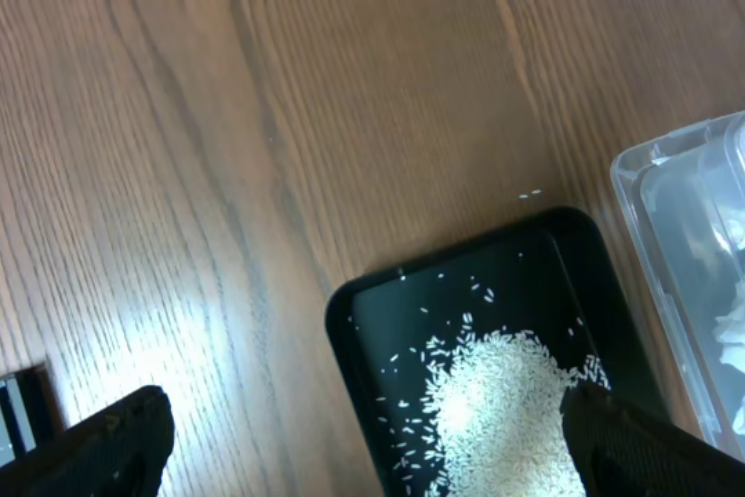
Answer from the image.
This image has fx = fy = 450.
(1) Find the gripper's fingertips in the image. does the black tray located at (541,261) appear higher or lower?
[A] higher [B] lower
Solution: A
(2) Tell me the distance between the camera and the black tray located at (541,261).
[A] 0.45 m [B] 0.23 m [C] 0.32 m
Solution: C
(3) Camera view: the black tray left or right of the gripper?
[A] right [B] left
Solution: A
